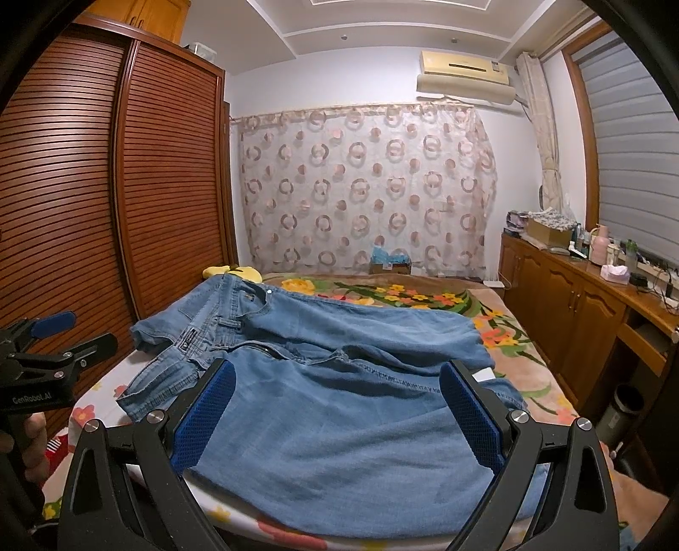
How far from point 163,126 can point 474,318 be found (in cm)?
158.3

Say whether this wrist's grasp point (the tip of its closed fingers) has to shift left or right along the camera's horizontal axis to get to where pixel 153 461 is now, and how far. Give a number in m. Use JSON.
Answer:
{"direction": "left", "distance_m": 0.051}

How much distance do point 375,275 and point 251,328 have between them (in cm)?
120.6

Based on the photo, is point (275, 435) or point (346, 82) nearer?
point (275, 435)

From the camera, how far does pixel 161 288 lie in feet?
3.107

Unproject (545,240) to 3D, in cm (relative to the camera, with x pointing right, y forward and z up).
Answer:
(132.0, 127.6, 31.5)

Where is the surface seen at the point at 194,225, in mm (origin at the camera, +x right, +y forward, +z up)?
(-705, 1142, 317)

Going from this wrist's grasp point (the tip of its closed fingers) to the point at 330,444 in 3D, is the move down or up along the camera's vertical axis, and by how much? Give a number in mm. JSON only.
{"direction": "down", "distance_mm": 125}

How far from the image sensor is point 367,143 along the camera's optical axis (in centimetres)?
188.6

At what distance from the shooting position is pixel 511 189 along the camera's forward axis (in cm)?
174.8

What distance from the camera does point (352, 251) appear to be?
7.209ft

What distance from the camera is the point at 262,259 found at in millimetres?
2384

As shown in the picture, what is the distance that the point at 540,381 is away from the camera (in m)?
0.529

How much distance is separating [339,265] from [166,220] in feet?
4.940

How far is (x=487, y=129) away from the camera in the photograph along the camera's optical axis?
5.335 feet

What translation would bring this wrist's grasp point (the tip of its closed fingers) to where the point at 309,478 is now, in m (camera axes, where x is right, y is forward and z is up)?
(-0.028, 0.076, -0.143)

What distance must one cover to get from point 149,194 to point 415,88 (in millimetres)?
2059

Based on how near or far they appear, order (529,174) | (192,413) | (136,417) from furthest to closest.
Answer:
(529,174), (136,417), (192,413)

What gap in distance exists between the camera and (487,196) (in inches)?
71.06

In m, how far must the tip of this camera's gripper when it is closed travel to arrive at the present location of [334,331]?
0.314

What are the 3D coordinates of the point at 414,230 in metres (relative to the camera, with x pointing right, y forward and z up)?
(0.621, 2.042, 0.482)

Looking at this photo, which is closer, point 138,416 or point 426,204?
point 138,416

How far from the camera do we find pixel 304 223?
2197mm

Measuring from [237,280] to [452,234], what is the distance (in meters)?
1.854

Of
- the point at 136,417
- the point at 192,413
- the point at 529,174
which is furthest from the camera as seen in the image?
the point at 529,174

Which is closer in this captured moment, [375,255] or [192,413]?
[192,413]

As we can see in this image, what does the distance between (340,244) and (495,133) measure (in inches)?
66.05
